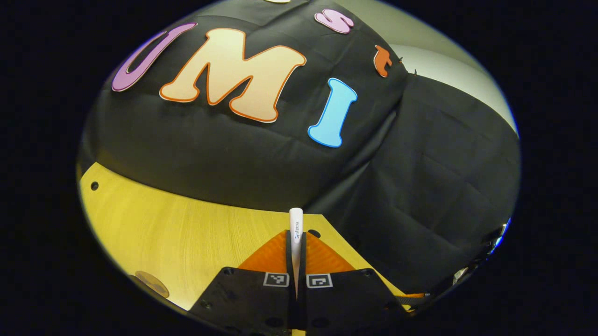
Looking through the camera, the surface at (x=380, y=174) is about 26 inches away.
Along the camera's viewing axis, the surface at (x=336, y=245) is 20 inches out.
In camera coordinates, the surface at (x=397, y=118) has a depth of 26 inches.
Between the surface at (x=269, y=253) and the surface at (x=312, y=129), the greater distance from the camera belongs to the surface at (x=312, y=129).
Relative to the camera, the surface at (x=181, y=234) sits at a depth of 10 inches.
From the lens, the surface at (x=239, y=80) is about 13 inches away.
